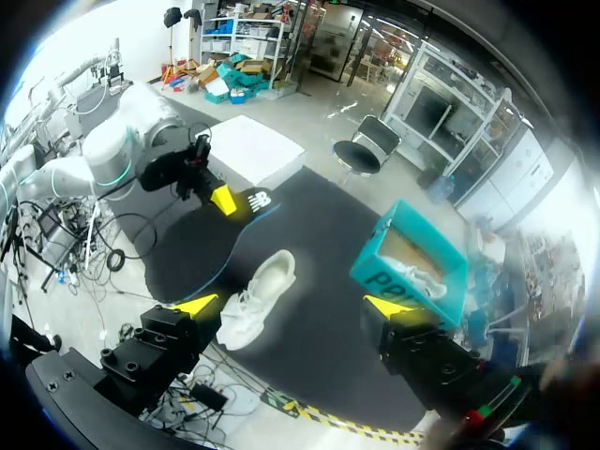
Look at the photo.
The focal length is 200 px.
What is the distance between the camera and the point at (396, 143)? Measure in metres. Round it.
1.18 metres.
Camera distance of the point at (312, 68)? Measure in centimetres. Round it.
420 centimetres.
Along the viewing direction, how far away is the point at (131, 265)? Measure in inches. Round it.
43 inches.
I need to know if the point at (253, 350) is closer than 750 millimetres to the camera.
Yep.
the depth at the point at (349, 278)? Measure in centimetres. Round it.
59 centimetres.
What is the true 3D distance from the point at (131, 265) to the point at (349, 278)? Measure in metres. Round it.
1.47 metres.
